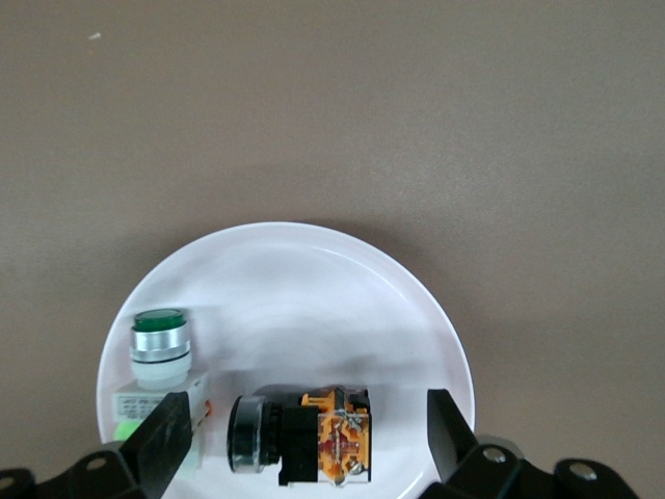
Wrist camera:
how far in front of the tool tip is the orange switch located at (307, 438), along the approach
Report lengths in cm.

around 2.0cm

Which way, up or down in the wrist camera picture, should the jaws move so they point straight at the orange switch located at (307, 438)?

down

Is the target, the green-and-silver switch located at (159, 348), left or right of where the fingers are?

left

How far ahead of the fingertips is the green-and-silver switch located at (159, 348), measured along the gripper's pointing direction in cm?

around 2.9cm

